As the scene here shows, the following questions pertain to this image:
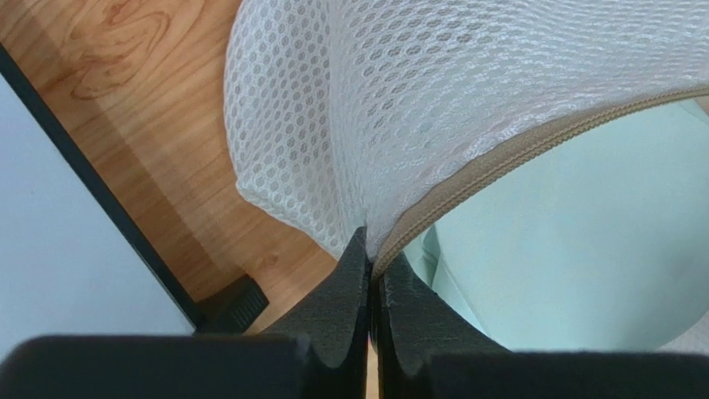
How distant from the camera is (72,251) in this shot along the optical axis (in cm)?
17.0

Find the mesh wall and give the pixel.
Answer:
(484, 23)

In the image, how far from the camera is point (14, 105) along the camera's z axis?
16.6 cm

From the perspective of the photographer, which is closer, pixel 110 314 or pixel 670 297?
pixel 110 314

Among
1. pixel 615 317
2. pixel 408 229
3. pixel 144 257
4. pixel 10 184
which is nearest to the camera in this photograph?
pixel 408 229

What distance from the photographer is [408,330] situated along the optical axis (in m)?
0.079

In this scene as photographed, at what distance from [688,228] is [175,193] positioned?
20.5 centimetres

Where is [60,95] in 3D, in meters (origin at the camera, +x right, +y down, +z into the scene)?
(-0.110, -0.039, 0.197)

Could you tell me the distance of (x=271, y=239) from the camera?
0.223 m

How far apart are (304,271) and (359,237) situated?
98 mm

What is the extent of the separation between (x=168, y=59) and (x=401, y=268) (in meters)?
0.142

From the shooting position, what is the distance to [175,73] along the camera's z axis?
8.07 inches

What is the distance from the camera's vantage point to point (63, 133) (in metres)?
0.175

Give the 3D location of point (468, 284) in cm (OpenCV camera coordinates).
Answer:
(4.3, 3.2, 19.8)

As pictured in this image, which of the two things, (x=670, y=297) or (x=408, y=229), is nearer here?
(x=408, y=229)

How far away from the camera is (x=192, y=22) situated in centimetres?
20.4

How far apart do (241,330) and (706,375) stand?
0.178m

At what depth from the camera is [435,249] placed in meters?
0.196
